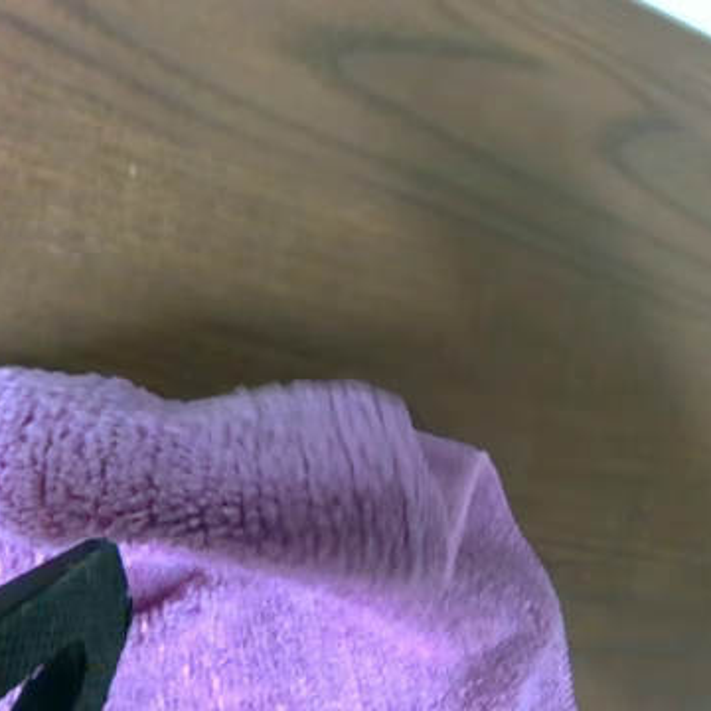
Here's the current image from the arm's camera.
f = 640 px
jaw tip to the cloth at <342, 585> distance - 8.2 centimetres
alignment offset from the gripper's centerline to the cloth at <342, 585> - left 2.2 centimetres, then down 5.5 centimetres
